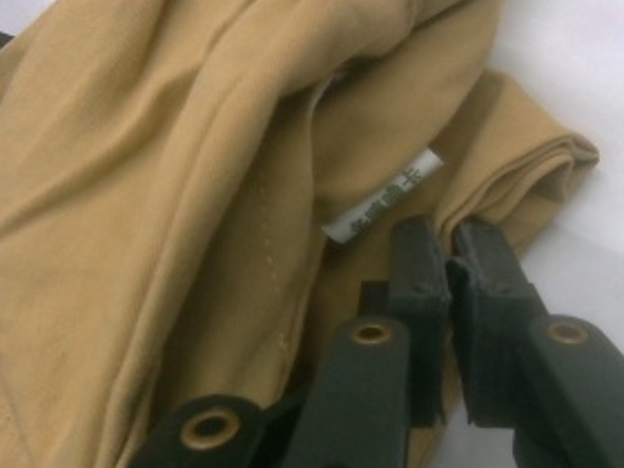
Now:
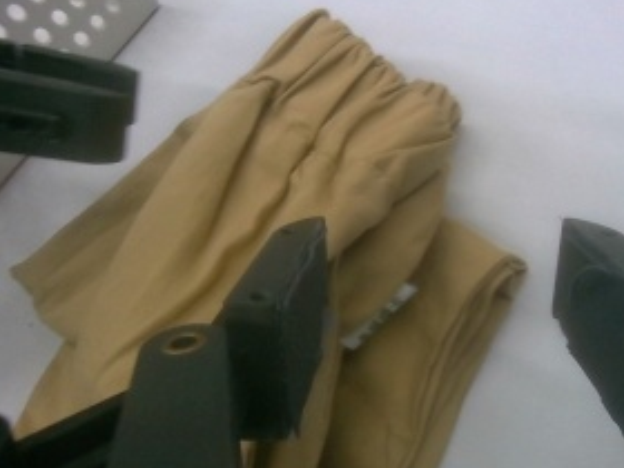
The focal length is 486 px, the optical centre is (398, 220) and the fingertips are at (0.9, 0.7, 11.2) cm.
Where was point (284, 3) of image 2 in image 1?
out of view
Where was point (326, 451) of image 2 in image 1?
[440, 138]
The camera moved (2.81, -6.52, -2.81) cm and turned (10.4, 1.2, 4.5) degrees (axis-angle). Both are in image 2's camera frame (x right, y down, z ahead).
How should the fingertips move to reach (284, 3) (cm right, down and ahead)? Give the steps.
Same point in image 1: out of view, so can't triangulate
Depth by eye ~ 29.1 cm
Right of the camera = (x - centre x) * depth / focal length = (284 - 398) * 29.1 / 486 = -6.8 cm
Down from the camera = (y - centre y) * depth / focal length = (3 - 220) * 29.1 / 486 = -13.0 cm
Offset = (right, down, depth) - fingertips = (-6.8, -13.0, 29.1) - (0.9, 0.7, 11.2) = (-7.7, -13.7, 17.9) cm
Between the fingers? no
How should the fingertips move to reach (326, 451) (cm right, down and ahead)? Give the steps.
Same point in image 1: (440, 138)
Lens distortion: small
Corrected for the turn = (440, 138) rotated by (-10.4, -1.2, -4.5) degrees = (426, 224)
Shift in y = 224 - 451 = -227 px
Pixels from centre = 224 - 220 = 4 px
Depth = (focal length * move down - pixels from centre * move ahead) / shift = (486 * (-6.52) - 4 * (-2.81)) / (-227) = (-3168.72 - (-11.24)) / (-227) = -3157.48 / (-227) = 13.9 cm
Right of the camera = (x - centre x) * depth / focal length = (326 - 398) * 13.9 / 486 = -2.1 cm
Down from the camera = (y - centre y) * depth / focal length = (451 - 220) * 13.9 / 486 = 6.6 cm
Offset = (right, down, depth) - fingertips = (-2.1, 6.6, 13.9) - (0.9, 0.7, 11.2) = (-3.0, 5.9, 2.7) cm
Between the fingers? no
